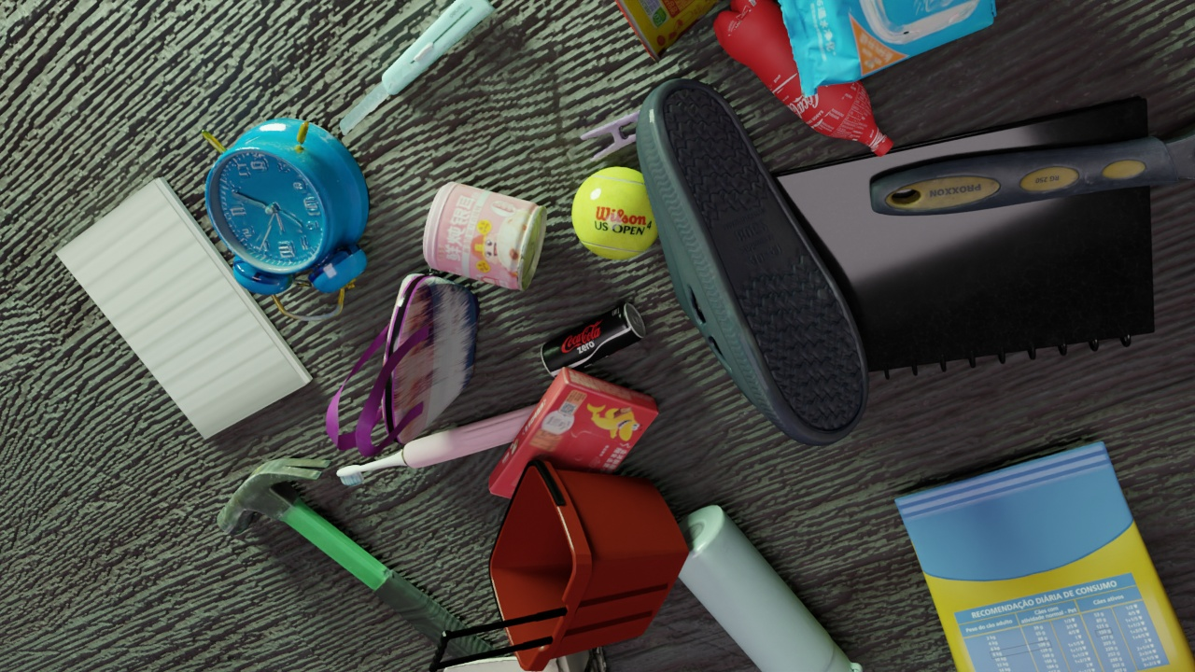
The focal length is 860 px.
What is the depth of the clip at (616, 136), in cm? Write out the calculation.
Opposite edges: (582, 140), (639, 109)
Actual size ≈ 4.6 cm
Apparent size = √((639 - 582)² + (140 - 109)²) = 65 px
Distance from the camera = focal length × actual size / apparent size = 860 × 4.6 / 65 = 60.9 cm
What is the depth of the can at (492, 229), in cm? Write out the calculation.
Opposite edges: (425, 221), (541, 251)
Actual size ≈ 8.9 cm
Apparent size = √((541 - 425)² + (251 - 221)²) = 120 px
Distance from the camera = focal length × actual size / apparent size = 860 × 8.9 / 120 = 63.8 cm
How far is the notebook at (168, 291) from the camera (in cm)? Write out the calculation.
Opposite edges: (107, 213), (257, 411)
Actual size ≈ 22.1 cm
Apparent size = √((257 - 107)² + (411 - 213)²) = 248 px
Distance from the camera = focal length × actual size / apparent size = 860 × 22.1 / 248 = 76.6 cm
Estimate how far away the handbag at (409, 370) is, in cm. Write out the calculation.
Opposite edges: (462, 285), (361, 454)
Actual size ≈ 14.8 cm
Apparent size = √((462 - 361)² + (454 - 285)²) = 197 px
Distance from the camera = focal length × actual size / apparent size = 860 × 14.8 / 197 = 64.6 cm
